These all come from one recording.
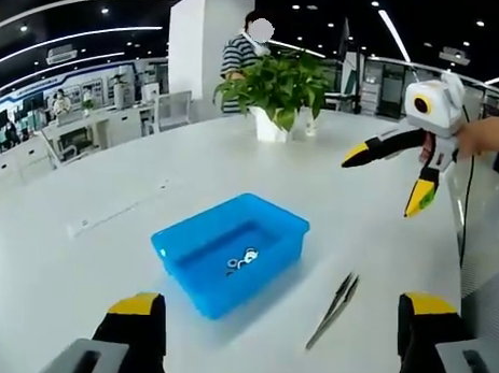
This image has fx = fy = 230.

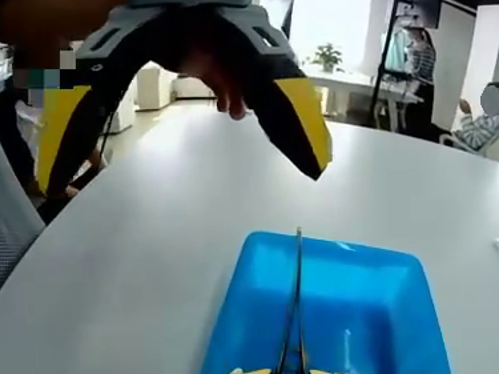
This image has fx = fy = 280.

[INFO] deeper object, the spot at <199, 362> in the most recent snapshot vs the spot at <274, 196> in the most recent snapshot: The spot at <274, 196> in the most recent snapshot.
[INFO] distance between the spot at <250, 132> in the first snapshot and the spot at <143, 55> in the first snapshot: 561.6 centimeters.
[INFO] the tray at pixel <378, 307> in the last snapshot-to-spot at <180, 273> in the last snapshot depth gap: 4.6 centimeters.
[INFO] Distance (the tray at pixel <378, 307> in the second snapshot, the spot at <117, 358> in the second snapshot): 19.2 centimeters.
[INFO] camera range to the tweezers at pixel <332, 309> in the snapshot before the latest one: 21.2 centimeters.
